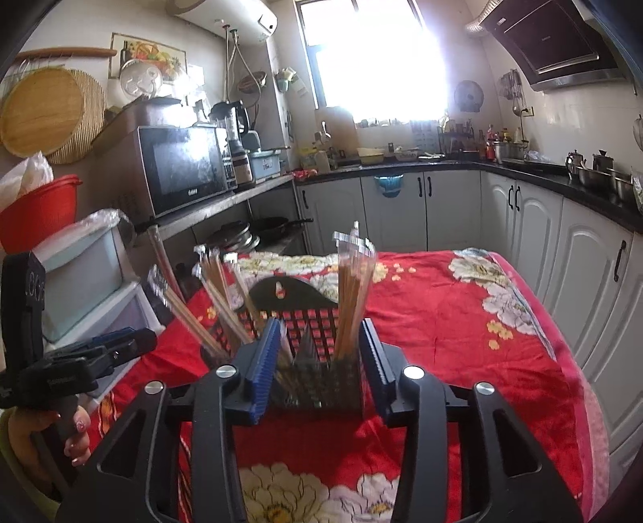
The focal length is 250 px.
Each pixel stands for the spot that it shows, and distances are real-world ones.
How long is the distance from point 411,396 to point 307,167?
205.4 centimetres

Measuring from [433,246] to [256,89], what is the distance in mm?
1704

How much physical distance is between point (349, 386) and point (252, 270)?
1.562 feet

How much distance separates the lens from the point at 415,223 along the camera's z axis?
153.1 centimetres

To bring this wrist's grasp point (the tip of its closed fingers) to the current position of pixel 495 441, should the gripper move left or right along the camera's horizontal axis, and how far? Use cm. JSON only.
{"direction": "right", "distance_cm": 4.6}

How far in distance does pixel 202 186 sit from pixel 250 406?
819 millimetres

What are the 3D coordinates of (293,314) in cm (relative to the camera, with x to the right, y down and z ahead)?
(-3.1, 5.9, 28.5)

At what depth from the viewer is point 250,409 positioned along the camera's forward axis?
6.5 cm

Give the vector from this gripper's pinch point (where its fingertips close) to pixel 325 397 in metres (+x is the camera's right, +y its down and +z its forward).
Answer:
(0.005, 0.110, 0.114)

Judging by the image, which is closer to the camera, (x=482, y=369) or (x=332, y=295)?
(x=482, y=369)

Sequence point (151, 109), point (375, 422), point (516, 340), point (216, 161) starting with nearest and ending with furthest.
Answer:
1. point (375, 422)
2. point (516, 340)
3. point (151, 109)
4. point (216, 161)

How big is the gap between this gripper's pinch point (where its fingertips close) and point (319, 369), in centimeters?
11.1

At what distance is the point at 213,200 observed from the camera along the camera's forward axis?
809 mm

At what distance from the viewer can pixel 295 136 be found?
1.897 metres

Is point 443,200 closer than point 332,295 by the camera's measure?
No

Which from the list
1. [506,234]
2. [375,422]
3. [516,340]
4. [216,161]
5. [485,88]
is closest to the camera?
[375,422]

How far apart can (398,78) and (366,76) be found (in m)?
0.279

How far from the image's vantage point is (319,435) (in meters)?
0.234

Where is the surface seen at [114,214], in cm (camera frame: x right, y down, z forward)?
(-44.3, -10.9, 38.7)

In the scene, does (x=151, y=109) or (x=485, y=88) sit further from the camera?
(x=485, y=88)

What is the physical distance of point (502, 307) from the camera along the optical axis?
344 millimetres

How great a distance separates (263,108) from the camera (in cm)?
157.5

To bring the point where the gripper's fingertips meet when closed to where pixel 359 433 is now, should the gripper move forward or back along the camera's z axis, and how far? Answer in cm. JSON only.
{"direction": "forward", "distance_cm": 9.6}

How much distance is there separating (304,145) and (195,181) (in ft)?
4.788

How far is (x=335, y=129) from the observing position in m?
1.845

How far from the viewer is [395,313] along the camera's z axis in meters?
0.409

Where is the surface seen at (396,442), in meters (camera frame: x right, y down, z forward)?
(0.081, 0.188, 0.203)
